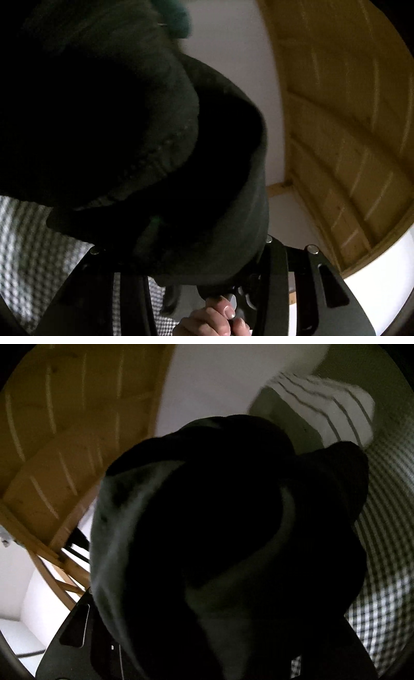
I want to know how far the point at (x=181, y=425) is from the camera.
A) 702 mm
B) 1058 mm
B) 1058 mm
In this picture, how far from the camera is the point at (x=226, y=398)?
A) 1584 mm
B) 785 mm
B) 785 mm
How far away does the point at (x=238, y=388) sit from the point where this was shot?
A) 314 mm
B) 1062 mm
C) 708 mm
D) 472 mm
C) 708 mm
Depth of the point at (x=246, y=405) from the viewer?
A) 1168 mm
B) 776 mm
B) 776 mm
Distance, the point at (x=181, y=425) to the point at (x=231, y=383)?
A) 1778 mm
B) 493 mm
C) 936 mm
D) 3376 mm
B) 493 mm
Let me know the depth of the point at (x=217, y=393).
A) 778 mm
B) 2171 mm
C) 3627 mm
D) 1300 mm
A) 778 mm
Give me the range from the camera to the point at (x=231, y=383).
A) 387 mm
B) 1267 mm
C) 214 mm
D) 700 mm
D) 700 mm
How far is the point at (x=70, y=510) from me, looking through this camera?
A) 662 mm
B) 1402 mm
C) 2971 mm
D) 312 mm
A) 662 mm
